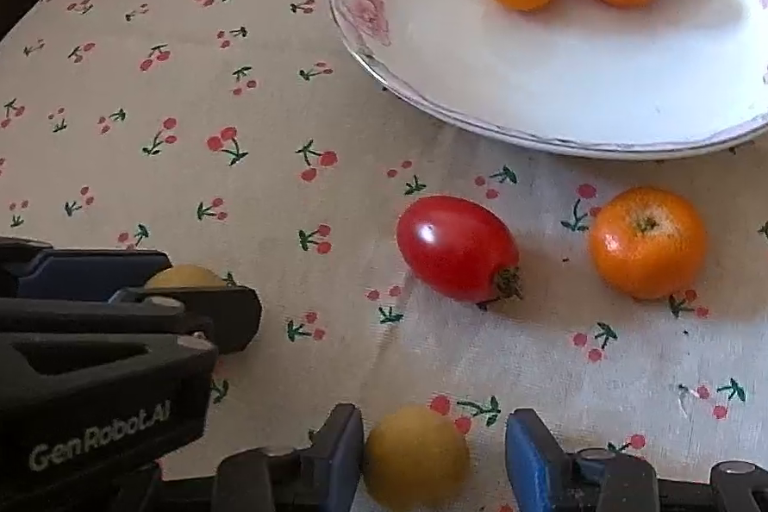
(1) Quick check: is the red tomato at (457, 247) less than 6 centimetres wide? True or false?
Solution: true
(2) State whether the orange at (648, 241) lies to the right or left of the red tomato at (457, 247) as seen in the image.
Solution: right
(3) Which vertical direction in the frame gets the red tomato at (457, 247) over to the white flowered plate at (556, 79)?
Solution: up
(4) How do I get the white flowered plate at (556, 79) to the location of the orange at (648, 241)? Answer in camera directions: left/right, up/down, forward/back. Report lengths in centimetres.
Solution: right: 1.5; down: 6.1; back: 5.0
